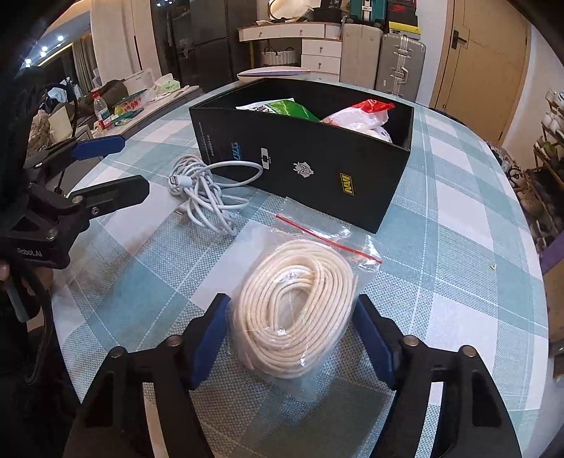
estimated depth of the surface at [416, 165]: 0.22 m.
camera-nearest of the surface at [280, 369] and the surface at [405, 267]: The surface at [280, 369].
the surface at [293, 165] z-depth: 0.15 m.
closer: the surface at [201, 370] or the surface at [331, 376]: The surface at [201, 370].
the surface at [310, 173] distance from viewpoint: 0.15 m.
Distance (the surface at [293, 165], the surface at [331, 376]): 0.14 m.
